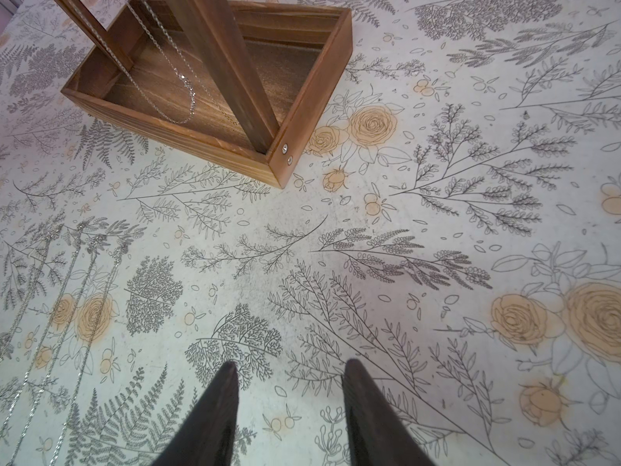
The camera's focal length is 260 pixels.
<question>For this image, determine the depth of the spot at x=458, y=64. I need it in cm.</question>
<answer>~23.0 centimetres</answer>
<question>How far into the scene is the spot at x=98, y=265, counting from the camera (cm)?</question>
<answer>~23.7 centimetres</answer>
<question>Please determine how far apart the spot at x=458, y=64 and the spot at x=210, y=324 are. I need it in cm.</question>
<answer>~28.5 centimetres</answer>
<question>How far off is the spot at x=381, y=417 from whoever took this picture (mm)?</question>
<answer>~71 millimetres</answer>
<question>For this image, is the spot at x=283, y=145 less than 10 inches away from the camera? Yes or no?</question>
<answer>yes</answer>
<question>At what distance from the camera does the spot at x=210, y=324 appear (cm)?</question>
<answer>~19.8 centimetres</answer>
